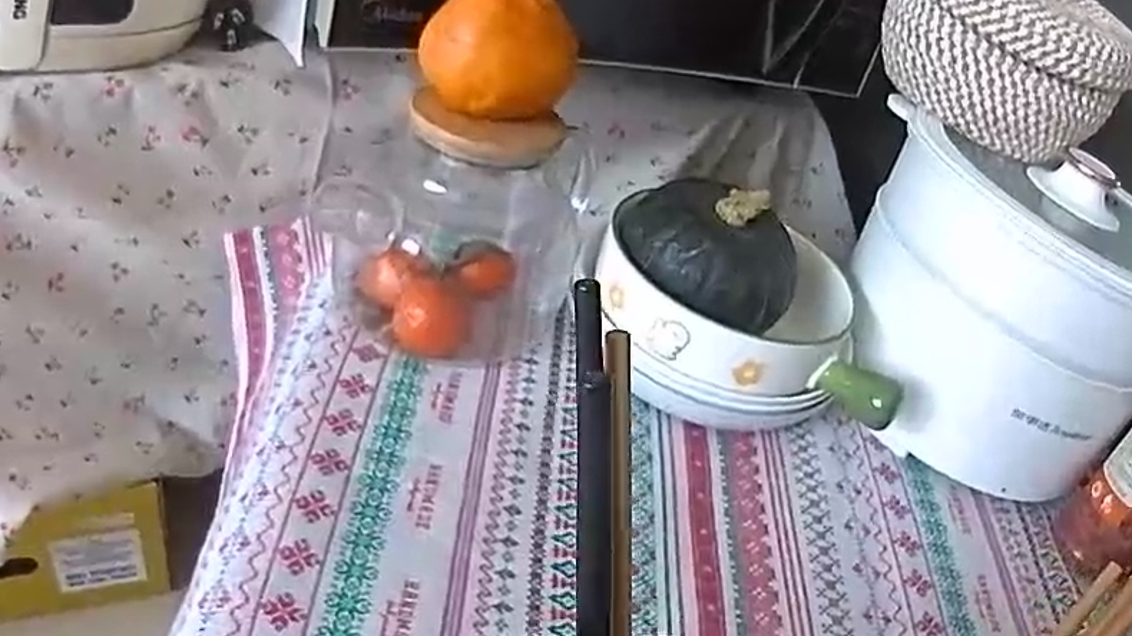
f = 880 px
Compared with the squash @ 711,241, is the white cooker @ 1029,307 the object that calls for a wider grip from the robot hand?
Yes
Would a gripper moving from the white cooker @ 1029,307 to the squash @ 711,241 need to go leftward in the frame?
Yes
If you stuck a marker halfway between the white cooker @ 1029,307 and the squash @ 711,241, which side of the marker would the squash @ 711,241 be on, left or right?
Left
